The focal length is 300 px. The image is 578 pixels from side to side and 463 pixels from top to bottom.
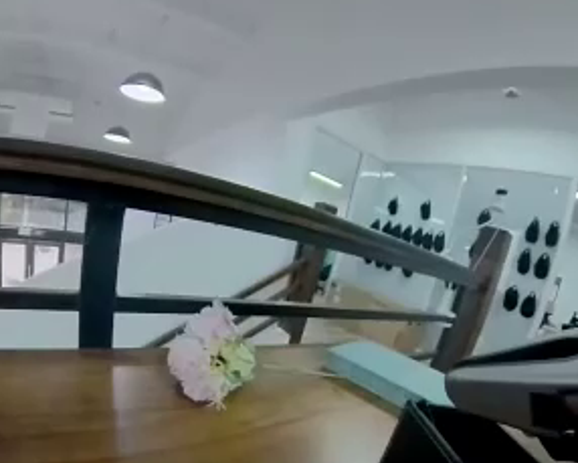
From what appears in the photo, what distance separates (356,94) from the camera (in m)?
2.461

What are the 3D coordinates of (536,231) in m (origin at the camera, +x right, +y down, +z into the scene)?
(2.533, -0.148, 2.741)

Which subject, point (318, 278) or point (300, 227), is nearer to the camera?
point (300, 227)

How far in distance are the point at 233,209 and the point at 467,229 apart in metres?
3.539

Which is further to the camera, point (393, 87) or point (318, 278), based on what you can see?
point (318, 278)

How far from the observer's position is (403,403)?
416 mm

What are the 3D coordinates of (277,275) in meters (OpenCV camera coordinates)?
(-0.090, 0.357, 2.466)

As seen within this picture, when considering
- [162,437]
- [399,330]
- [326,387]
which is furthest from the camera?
[399,330]

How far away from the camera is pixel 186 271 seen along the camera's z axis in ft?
6.564

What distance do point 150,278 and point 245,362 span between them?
1.679 metres

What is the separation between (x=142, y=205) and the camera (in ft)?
1.542

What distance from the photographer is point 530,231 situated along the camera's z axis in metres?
2.790

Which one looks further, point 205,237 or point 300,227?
point 205,237

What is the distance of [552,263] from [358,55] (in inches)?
102.55

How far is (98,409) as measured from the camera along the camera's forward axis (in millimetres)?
249

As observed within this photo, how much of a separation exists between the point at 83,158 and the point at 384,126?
4.442 meters

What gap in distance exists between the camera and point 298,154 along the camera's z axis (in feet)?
12.050

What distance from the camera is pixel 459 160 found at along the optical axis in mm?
3544

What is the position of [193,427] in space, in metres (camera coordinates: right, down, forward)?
(-0.104, 0.204, 0.266)

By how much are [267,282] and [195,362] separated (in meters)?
2.098

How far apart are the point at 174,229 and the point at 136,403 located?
5.888 feet

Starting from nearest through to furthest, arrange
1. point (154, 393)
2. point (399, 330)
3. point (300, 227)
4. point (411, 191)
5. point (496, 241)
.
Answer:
point (154, 393)
point (300, 227)
point (496, 241)
point (399, 330)
point (411, 191)

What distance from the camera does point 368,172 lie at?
4.350 m
